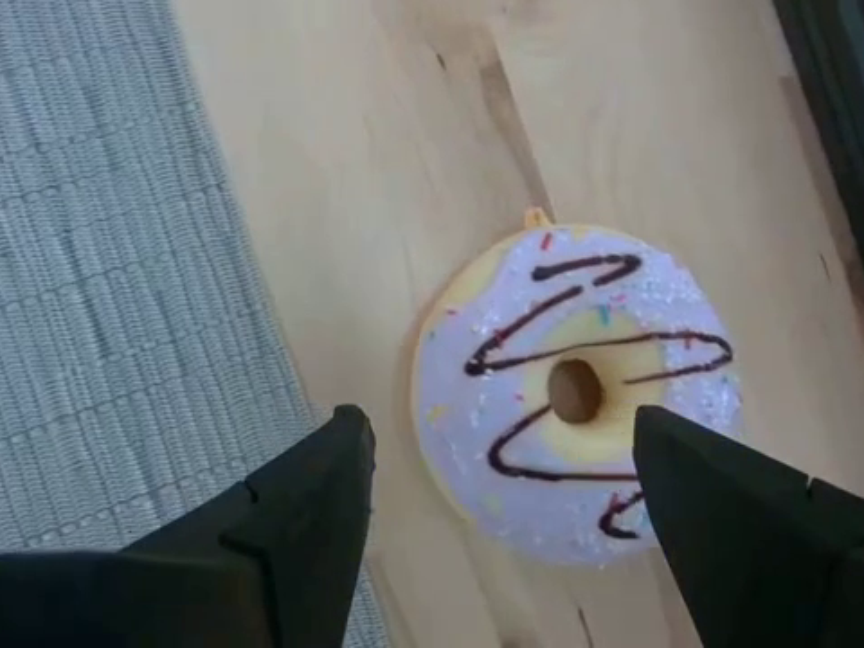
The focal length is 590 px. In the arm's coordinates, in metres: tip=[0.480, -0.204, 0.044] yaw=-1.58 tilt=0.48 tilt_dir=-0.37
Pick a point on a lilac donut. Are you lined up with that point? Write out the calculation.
Lilac donut: pixel (578, 391)
Spot straight below the gripper: (482, 419)
Offset right in the image ≈ 0.033 m
Offset up in the image ≈ 0.005 m
Image right, in the arm's axes = (cos(yaw), sin(yaw)) = (cos(-1.58), sin(-1.58)) = (-0.009, -1.000)
Image up, in the arm's axes = (-sin(yaw), cos(yaw)) = (1.000, -0.009)
Move = offset right · image right + offset up · image up = 0.033 · (-0.009, -1.000) + 0.005 · (1.000, -0.009) = (0.005, -0.033) m
New position = tip + move = (0.480, -0.204) + (0.005, -0.033) = (0.485, -0.237) m
Distance to move = √(0.005² + (-0.033)²) = 0.033 m
Lined up (within 0.02 m)? 0.033 ≥ 0.02, so no
